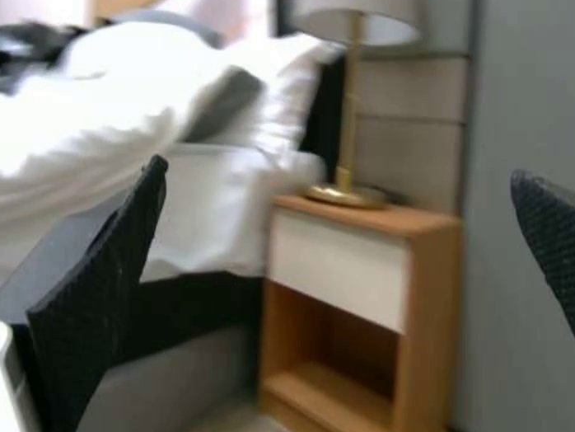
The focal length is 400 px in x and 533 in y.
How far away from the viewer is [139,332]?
82.1 centimetres

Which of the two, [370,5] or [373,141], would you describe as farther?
[373,141]

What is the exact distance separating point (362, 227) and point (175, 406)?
0.520 m

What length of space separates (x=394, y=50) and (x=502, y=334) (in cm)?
60.4

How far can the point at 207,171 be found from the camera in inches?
34.40

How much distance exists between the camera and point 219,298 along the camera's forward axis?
3.207 ft

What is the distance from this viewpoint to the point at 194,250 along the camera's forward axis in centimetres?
84.7

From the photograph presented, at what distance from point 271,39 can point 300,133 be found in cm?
28.1

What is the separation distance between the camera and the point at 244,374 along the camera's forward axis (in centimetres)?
114.3

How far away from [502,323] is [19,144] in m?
0.993

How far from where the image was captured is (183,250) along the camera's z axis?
0.830 meters

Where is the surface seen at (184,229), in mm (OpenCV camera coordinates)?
(-208, 20, 833)

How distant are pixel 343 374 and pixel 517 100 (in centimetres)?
67.7

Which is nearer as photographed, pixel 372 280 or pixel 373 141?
pixel 372 280

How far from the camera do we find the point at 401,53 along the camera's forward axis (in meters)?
1.051

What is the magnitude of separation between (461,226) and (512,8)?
39.6 centimetres

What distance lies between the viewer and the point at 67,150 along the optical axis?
63.0 cm

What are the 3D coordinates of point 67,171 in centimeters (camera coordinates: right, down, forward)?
(-33.5, -5.2, 63.4)

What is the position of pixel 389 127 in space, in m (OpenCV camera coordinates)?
(0.281, -0.183, 1.089)

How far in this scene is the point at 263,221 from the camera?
3.228 feet
